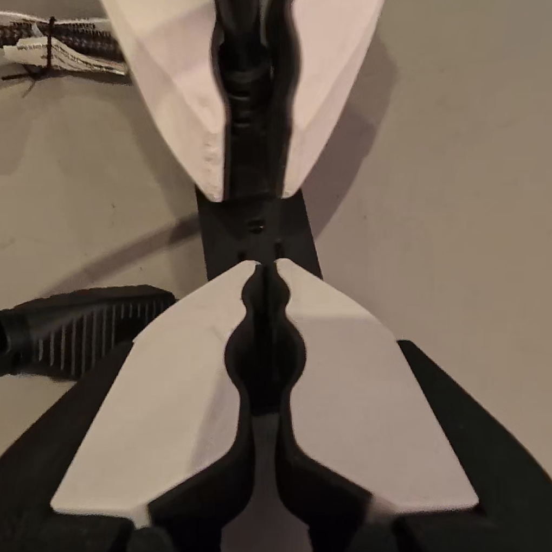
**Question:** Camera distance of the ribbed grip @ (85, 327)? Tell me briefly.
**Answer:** 4.8 in, roughly.

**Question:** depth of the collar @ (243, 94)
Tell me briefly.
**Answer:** Somewhere near 4.5 in.

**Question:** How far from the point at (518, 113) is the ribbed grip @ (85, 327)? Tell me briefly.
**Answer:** Approximately 8.2 in.

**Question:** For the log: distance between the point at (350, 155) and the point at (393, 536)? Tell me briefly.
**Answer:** 6.5 in

